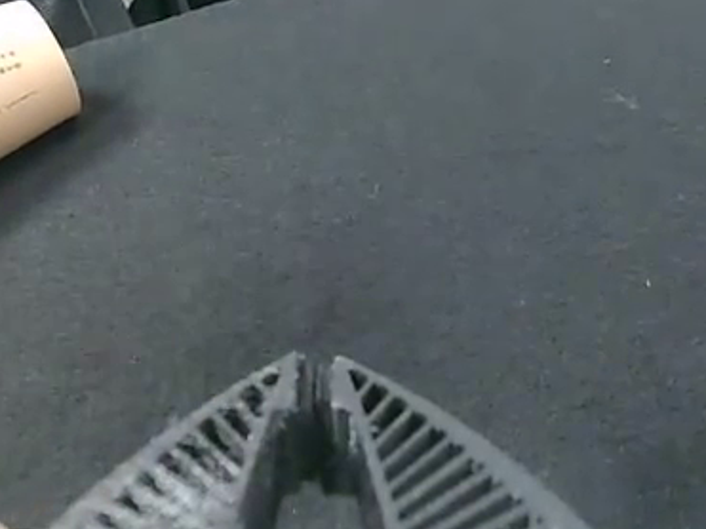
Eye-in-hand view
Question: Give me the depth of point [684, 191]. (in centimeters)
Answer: about 24.7 cm

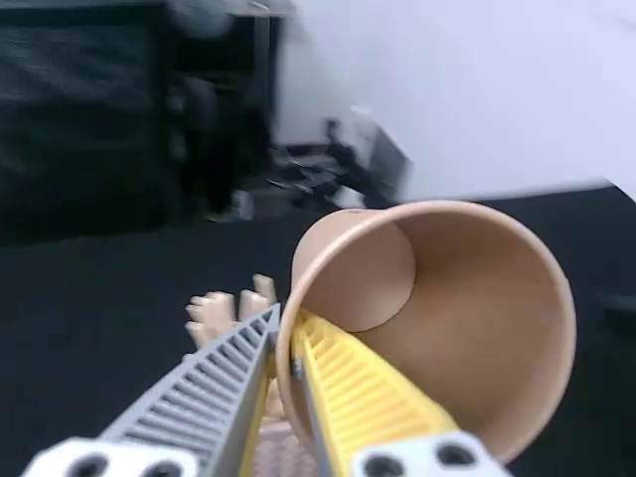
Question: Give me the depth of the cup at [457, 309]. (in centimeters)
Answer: about 16.5 cm

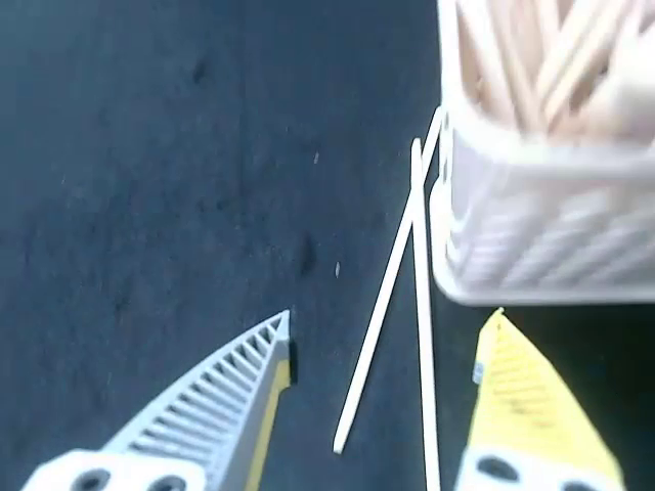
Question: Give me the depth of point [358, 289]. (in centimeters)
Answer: about 23.9 cm

